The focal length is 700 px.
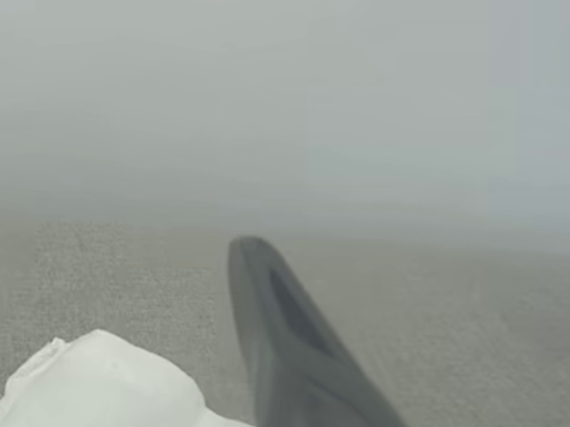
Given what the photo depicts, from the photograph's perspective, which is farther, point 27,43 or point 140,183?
point 140,183

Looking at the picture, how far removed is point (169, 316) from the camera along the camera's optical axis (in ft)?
1.146

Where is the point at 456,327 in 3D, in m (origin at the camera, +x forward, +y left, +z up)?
(0.425, -0.094, -0.064)

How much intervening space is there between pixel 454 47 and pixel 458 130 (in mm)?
86

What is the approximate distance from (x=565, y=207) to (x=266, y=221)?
12.45 inches

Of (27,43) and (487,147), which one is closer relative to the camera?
(27,43)

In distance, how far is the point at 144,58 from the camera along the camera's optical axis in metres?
0.500

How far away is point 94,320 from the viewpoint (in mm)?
328

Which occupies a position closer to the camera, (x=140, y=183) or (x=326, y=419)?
(x=326, y=419)

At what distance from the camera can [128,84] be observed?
50.9cm

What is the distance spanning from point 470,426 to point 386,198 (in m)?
0.340

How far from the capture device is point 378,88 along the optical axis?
590mm

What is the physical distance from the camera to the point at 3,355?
0.951 ft

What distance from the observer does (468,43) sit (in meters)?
0.593

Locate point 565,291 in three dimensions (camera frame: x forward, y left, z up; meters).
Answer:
(0.504, -0.179, -0.051)

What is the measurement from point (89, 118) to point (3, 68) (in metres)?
0.077

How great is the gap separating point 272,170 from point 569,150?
0.948 ft

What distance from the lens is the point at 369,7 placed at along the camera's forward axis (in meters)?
0.540

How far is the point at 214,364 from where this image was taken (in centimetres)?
33.1

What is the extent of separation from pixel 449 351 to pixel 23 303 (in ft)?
0.752

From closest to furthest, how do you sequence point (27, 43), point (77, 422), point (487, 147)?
point (77, 422)
point (27, 43)
point (487, 147)

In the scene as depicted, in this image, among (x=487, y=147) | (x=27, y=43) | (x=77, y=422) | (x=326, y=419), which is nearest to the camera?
(x=326, y=419)

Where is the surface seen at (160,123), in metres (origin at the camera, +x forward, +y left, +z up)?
(0.540, 0.097, 0.072)
